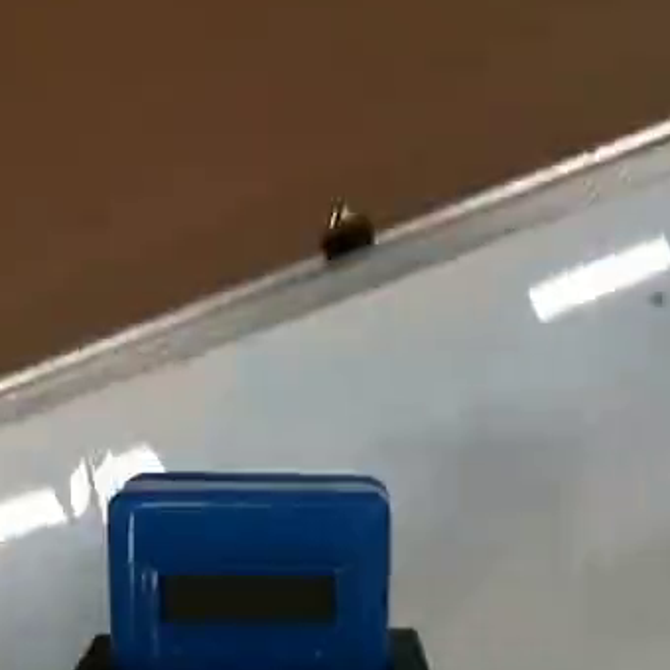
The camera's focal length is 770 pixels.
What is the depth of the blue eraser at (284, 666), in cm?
13.3
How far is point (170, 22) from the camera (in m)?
0.261
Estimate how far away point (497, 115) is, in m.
0.240
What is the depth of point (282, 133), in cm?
25.2
